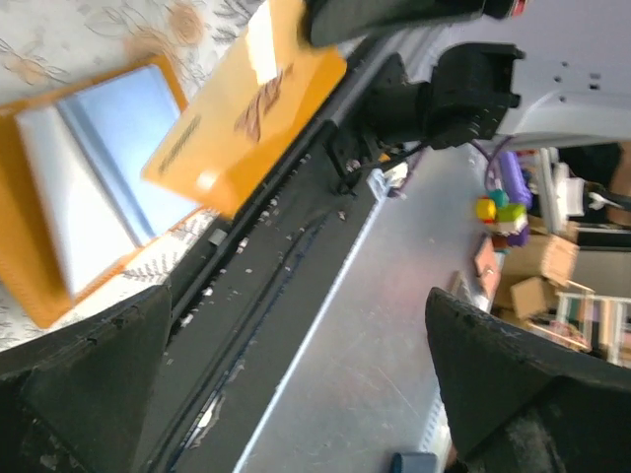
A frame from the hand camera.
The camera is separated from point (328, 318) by 43 centimeters.
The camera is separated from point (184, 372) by 30 centimeters.
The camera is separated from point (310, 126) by 42 centimeters.
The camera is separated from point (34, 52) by 22 centimeters.
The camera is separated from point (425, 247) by 62 centimeters.
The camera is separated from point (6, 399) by 6 centimeters.
